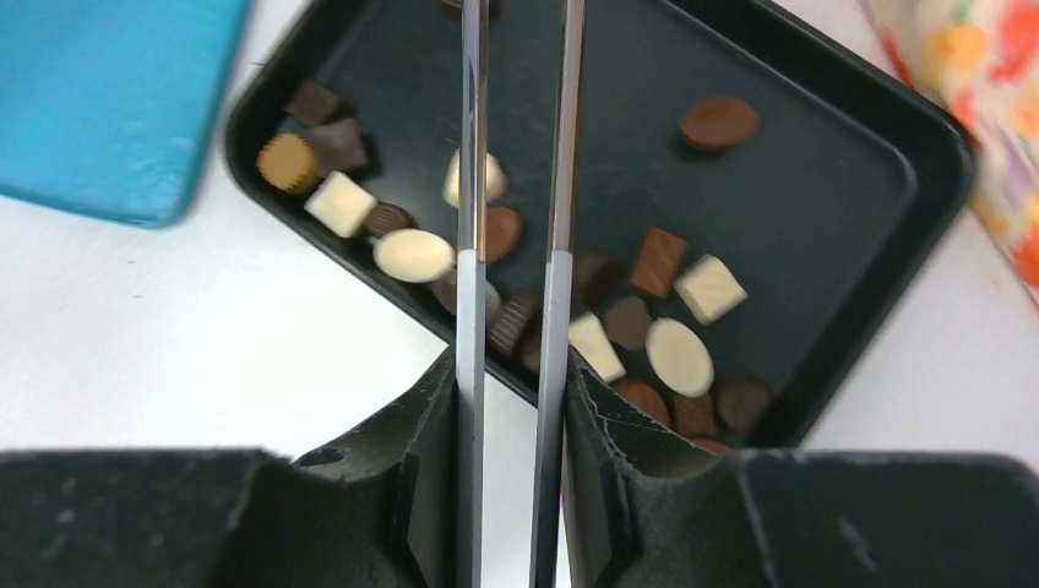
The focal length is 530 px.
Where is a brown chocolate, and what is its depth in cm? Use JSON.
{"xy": [662, 254], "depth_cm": 27.3}
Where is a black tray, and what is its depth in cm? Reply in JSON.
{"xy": [820, 207], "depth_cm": 28.6}
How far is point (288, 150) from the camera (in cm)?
28.3
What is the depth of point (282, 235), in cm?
29.9
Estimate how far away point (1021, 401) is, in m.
0.275
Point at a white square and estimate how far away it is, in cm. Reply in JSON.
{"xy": [341, 205], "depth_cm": 28.1}
